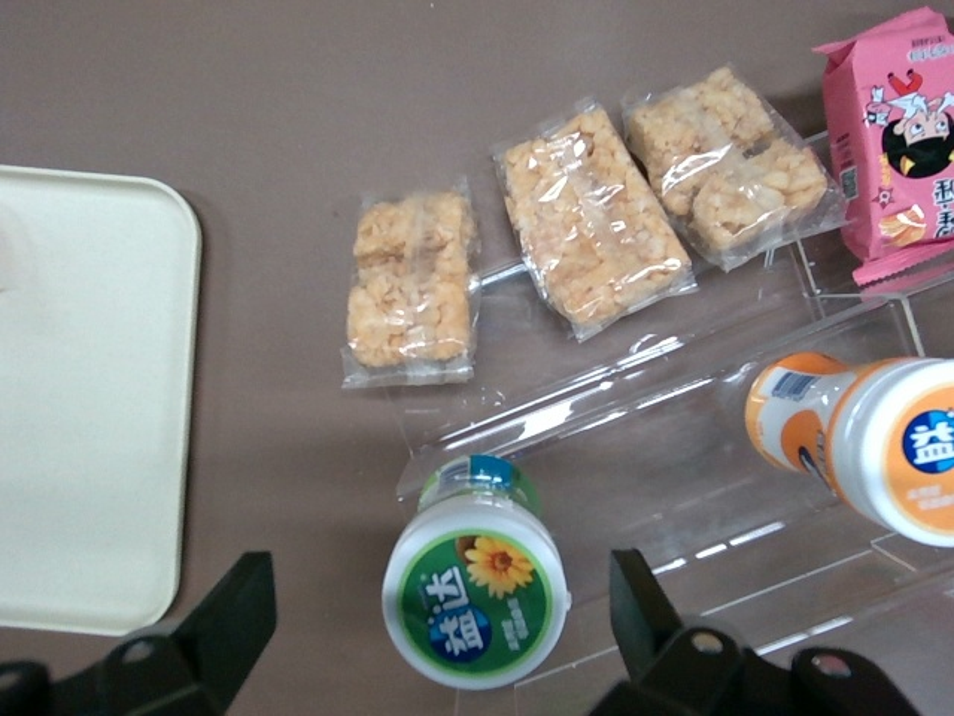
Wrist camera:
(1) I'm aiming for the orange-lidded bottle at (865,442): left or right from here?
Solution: Right
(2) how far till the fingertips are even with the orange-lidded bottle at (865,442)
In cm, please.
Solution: 1.4 centimeters
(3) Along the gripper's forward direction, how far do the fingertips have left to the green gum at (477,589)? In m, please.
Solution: 0.008 meters
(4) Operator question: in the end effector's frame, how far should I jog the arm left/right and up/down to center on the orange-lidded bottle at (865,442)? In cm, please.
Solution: 12.0 centimeters to the right / 2.8 centimeters up
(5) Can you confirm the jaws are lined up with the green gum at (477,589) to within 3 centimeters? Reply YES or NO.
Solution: YES
